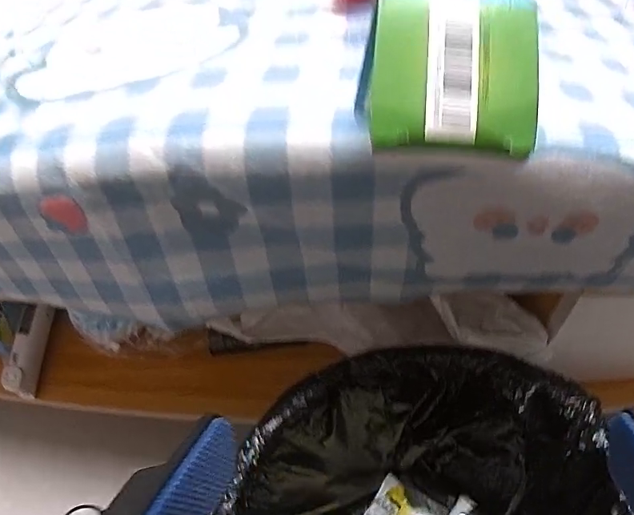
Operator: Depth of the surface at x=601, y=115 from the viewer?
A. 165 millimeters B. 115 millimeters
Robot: A
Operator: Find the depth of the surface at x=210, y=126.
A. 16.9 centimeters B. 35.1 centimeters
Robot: A
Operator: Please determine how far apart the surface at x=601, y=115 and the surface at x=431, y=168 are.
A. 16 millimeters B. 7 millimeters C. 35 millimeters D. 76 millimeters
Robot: D
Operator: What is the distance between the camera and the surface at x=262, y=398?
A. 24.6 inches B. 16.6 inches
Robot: B
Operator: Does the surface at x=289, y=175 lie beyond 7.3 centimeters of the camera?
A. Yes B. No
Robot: A
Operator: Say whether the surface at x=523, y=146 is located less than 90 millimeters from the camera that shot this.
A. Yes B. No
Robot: B
